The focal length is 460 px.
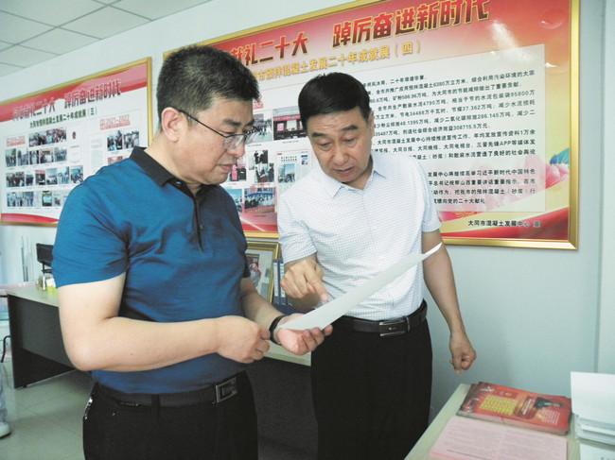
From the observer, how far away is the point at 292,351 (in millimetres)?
979

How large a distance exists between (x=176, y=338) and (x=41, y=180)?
3.73 metres

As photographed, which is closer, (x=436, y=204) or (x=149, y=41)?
(x=436, y=204)

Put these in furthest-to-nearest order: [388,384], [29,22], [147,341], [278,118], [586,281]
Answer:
1. [29,22]
2. [278,118]
3. [586,281]
4. [388,384]
5. [147,341]

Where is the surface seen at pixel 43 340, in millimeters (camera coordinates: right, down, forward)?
(-1720, 723, 3020)

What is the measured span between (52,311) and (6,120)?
7.77ft

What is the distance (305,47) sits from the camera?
239cm

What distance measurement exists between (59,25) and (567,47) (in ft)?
9.97

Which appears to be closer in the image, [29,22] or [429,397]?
[429,397]

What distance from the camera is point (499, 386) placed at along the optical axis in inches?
48.6

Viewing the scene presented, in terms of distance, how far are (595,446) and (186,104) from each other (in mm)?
1099

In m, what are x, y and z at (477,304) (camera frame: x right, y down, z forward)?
(0.74, 0.32, 2.01)

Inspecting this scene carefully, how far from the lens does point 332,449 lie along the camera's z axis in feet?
4.79

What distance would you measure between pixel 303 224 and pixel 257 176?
1194 mm

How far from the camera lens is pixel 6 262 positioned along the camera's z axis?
14.3 feet

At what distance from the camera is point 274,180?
2568 mm

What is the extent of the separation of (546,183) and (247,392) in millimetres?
1390

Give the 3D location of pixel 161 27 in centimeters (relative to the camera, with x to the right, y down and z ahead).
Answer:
(-95, -132, 302)

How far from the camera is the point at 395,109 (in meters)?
2.15

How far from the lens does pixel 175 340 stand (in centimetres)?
86

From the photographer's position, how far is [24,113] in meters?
4.11

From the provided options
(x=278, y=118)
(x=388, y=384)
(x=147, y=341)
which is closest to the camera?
(x=147, y=341)
